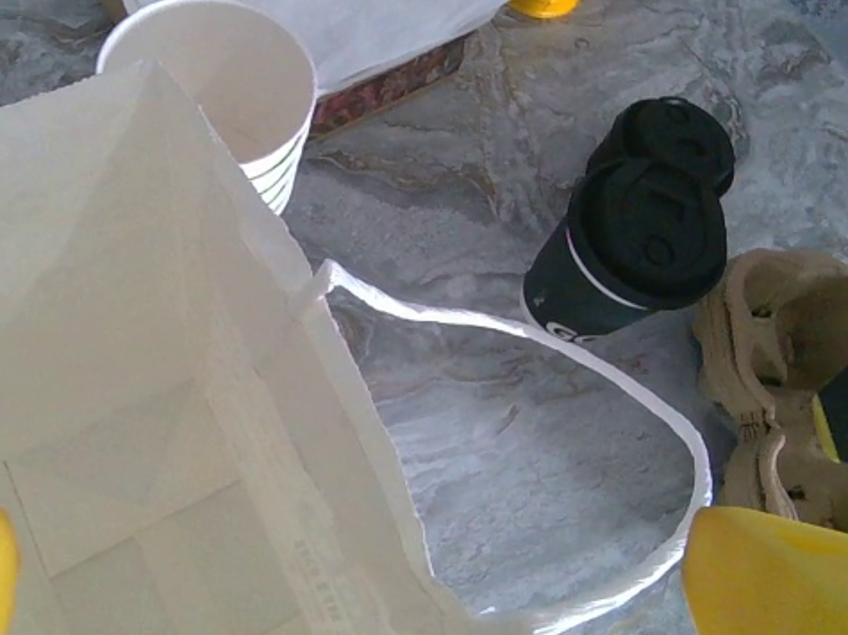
Only counting the approach direction, the black lid at (645, 218) is forward of the fingertip plane by 10.9 inches.
To line the gripper up with the black lid at (645, 218), it needs to move 6.1 inches to the right.
Relative to the gripper, the white paper bag at (38, 307) is on the left.
Measured along the approach axis, the fingertips are short of the white paper bag at (38, 307) by 5.7 inches.
